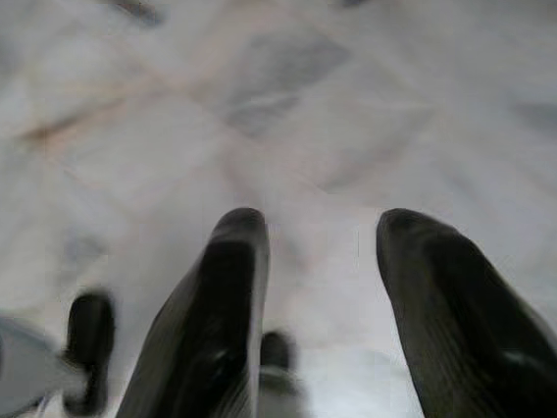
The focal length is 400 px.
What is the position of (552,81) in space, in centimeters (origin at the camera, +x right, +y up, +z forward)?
(53.7, 24.9, 79.1)

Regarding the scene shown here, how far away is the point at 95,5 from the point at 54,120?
0.871 feet

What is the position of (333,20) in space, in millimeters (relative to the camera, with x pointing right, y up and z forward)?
(111, 377, 791)

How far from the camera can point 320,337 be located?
61.5 centimetres

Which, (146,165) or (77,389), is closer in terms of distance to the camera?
(77,389)

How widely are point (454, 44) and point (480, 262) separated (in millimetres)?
860

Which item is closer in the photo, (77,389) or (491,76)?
(77,389)

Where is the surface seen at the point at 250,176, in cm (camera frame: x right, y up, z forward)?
(-5.0, 5.8, 70.8)

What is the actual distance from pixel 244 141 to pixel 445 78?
415 millimetres

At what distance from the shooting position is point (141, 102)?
2.530 feet

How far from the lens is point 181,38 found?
0.795 metres

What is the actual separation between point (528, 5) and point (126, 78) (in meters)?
0.823

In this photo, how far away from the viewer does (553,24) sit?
2.648 feet

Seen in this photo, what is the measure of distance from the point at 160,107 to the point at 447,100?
55.9 cm

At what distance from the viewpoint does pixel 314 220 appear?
2.201ft

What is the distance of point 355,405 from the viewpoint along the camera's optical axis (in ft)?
1.919

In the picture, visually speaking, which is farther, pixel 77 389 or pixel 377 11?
pixel 377 11

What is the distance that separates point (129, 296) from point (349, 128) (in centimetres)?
48.9

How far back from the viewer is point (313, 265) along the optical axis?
0.647m

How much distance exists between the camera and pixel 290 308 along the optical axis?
0.631 m

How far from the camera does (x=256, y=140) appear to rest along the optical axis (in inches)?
28.77
